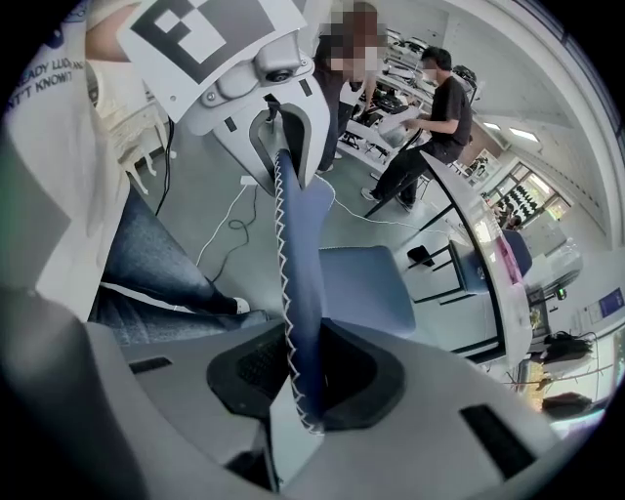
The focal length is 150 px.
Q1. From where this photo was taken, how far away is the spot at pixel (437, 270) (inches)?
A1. 49.5 inches

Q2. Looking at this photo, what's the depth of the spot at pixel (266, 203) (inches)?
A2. 47.8 inches

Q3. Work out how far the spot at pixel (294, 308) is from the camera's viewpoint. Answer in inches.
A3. 3.6 inches

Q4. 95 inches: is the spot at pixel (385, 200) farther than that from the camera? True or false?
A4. false

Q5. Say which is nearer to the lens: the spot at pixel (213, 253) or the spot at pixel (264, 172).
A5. the spot at pixel (264, 172)

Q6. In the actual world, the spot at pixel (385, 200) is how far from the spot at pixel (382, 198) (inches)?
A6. 15.1 inches

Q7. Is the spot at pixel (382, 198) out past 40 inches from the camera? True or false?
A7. true

